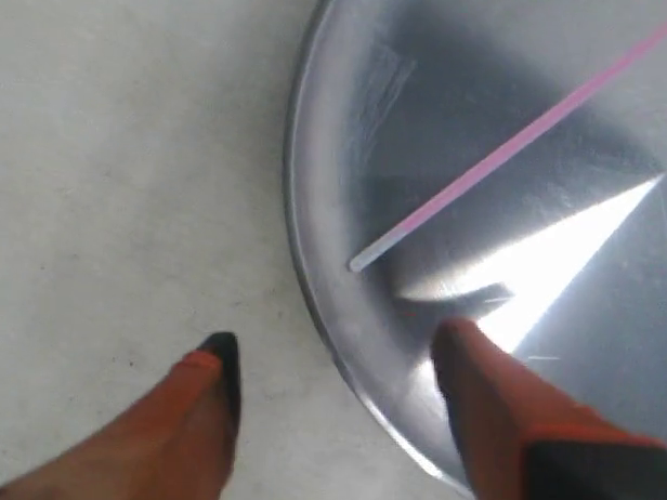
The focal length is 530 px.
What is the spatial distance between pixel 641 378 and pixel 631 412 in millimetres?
13

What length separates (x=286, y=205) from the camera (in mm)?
201

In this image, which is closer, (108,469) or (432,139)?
(108,469)

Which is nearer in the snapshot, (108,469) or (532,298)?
(108,469)

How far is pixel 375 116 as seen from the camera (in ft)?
0.62

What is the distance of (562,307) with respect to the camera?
7.62 inches

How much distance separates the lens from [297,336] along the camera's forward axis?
20.6 centimetres

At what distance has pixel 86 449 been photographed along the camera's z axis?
2.82 inches

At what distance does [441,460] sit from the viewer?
201mm

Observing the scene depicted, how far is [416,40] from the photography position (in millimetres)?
186

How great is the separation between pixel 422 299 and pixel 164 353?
103 millimetres

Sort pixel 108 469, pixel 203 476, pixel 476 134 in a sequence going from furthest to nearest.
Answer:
pixel 476 134, pixel 203 476, pixel 108 469

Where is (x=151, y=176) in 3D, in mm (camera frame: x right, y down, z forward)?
(-71, -29, 208)

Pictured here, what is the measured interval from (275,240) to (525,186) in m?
0.09

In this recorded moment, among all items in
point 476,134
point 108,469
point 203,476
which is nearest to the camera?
point 108,469

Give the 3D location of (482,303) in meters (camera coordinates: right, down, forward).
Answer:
(0.054, 0.019, 0.195)

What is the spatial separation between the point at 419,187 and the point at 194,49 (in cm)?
10.1

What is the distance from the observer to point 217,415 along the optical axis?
0.315 feet

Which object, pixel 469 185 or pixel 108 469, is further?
pixel 469 185

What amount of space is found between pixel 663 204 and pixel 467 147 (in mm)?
71

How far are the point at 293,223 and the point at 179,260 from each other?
48 millimetres

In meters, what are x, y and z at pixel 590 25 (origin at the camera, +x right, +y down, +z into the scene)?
(0.090, -0.079, 0.185)

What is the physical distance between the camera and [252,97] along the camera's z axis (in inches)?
7.94
